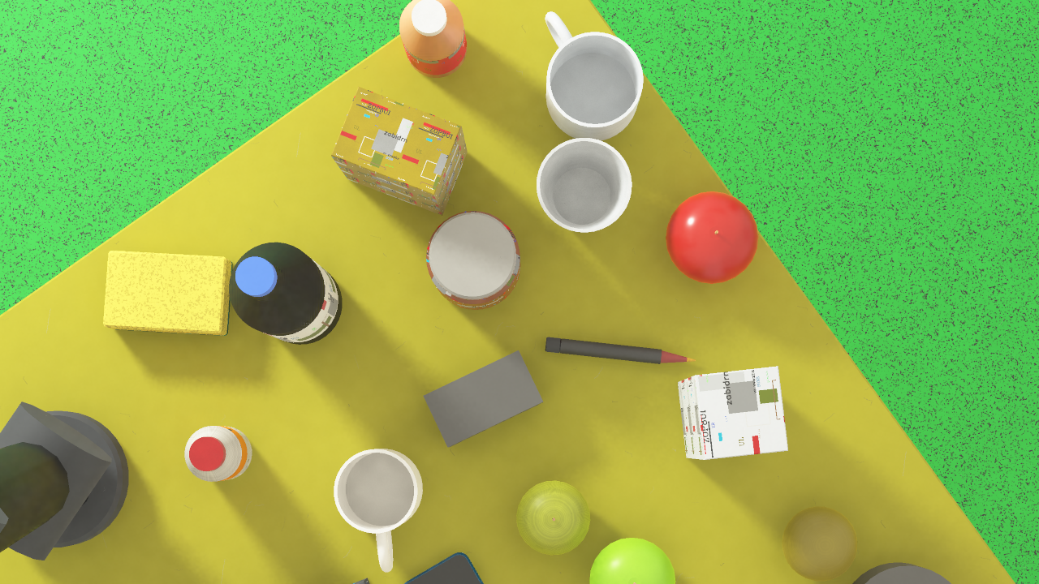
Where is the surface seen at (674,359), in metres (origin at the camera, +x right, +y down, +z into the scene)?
(0.142, 0.062, 1.772)

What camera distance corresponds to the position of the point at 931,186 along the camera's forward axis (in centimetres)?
258.6

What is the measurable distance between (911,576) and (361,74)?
26.73 inches

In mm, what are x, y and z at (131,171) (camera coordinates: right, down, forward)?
(-520, -162, 2594)

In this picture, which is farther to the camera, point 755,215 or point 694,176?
point 755,215

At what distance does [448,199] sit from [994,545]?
1.11 m

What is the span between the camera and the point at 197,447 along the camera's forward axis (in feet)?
5.49

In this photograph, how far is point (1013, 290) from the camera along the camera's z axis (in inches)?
101.35

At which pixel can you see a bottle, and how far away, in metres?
(433, 36), 1.688 metres

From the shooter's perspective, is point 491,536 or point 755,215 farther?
point 755,215

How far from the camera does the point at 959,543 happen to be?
69.61 inches

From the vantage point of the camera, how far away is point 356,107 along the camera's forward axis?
1650 millimetres

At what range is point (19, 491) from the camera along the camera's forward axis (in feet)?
4.63

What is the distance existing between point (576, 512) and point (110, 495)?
0.42 meters

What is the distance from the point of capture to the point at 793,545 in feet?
5.63

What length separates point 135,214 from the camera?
2.59 metres

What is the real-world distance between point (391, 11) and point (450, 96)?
83.6 centimetres
